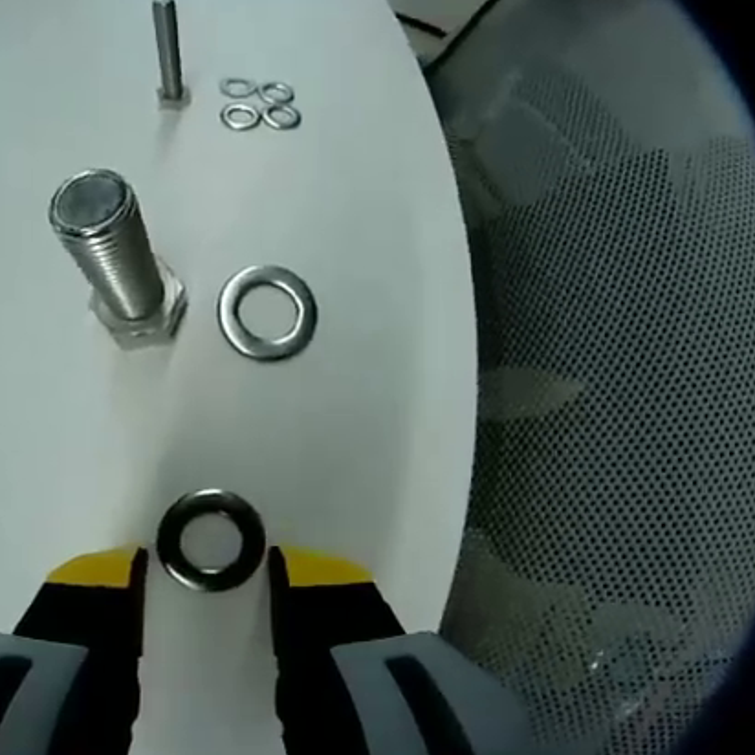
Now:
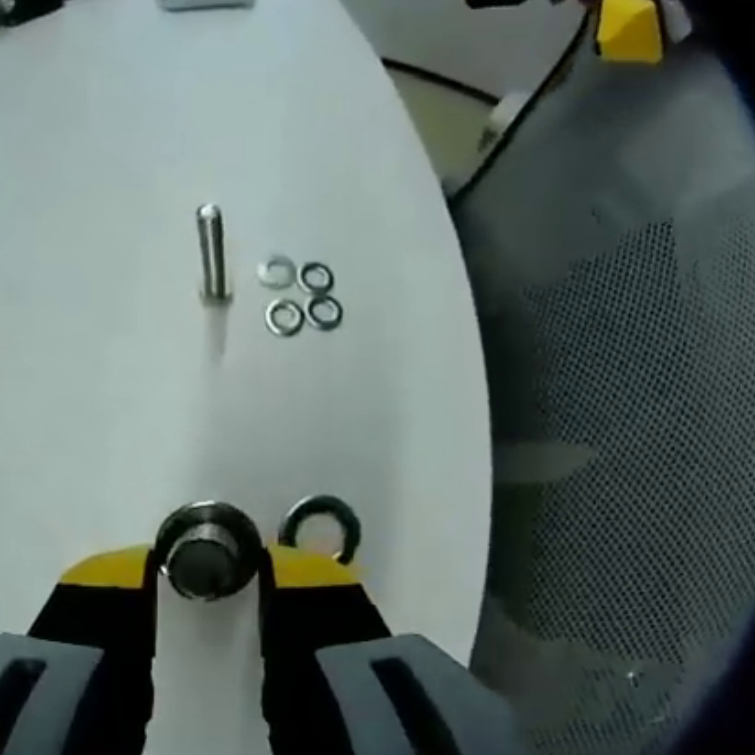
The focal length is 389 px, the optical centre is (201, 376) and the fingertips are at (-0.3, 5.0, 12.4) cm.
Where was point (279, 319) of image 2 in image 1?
[236, 118]
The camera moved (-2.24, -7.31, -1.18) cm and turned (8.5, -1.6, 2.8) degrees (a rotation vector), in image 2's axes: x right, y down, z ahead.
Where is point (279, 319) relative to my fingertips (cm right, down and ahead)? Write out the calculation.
In image 1: (236, 118)
Lens distortion: too large to triangulate
Estimated depth ≈ 18.5 cm
Right of the camera = (x - centre x) × depth / focal length = (279 - 201) × 18.5 / 389 = 3.7 cm
Down from the camera = (y - centre y) × depth / focal length = (319 - 376) × 18.5 / 389 = -2.7 cm
From the fingertips = (right, down, depth) - fingertips = (3.7, -2.7, 18.5) - (-0.3, 5.0, 12.4) = (4.0, -7.7, 6.1) cm
Is that point where the fingertips would close? no
